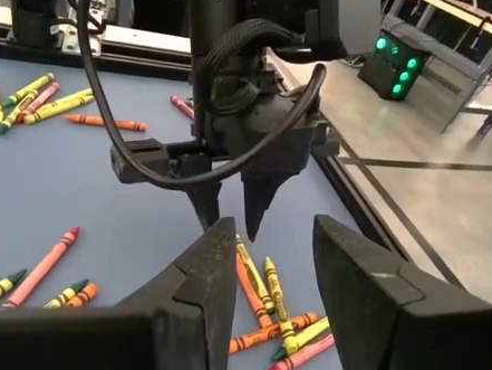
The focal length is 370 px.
Measuring horizontal pixel position from the image's left edge, is the pink-red crayon seen at [61, 246] farther from that edge than the yellow crayon seen at [281, 311]?
no
If the yellow crayon seen at [281, 311] were moved to exactly where the orange crayon seen at [84, 120] is, would it look smaller in the photo?
yes
With x counting up from the image's left edge, would assigning the yellow crayon seen at [281, 311]'s x to the pink-red crayon seen at [61, 246] by mistake give an x that is too large or too small?
too large
Would a depth camera at this viewpoint give the pink-red crayon seen at [61, 246] a greater depth reading than the orange crayon seen at [84, 120]?
no
Would pulling the orange crayon seen at [84, 120] to the left bring it closer to the centre of the photo?
no
If rows were numbered upward starting from the bottom edge, which of the orange crayon seen at [84, 120] or the pink-red crayon seen at [61, 246] would be in a higher-numbered row?
the orange crayon
